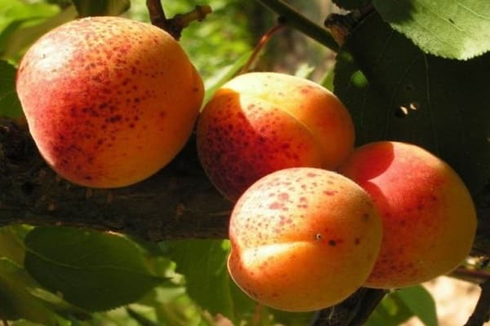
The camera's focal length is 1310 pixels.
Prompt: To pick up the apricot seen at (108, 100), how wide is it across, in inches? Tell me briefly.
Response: My estimate is 2.0 inches.

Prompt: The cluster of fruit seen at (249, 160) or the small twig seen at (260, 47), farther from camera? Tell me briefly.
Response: The small twig, I'd say.

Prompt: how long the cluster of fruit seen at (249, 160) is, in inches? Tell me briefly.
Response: 5.1 inches.

